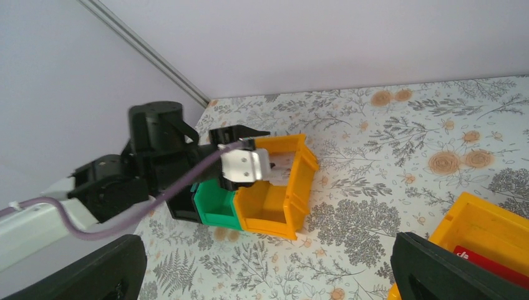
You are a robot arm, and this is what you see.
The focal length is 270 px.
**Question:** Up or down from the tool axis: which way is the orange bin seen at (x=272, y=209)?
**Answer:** down

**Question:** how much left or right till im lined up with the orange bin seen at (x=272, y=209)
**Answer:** right by 0.3 cm

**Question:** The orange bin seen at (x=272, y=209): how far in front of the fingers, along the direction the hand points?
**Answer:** 36.3 cm

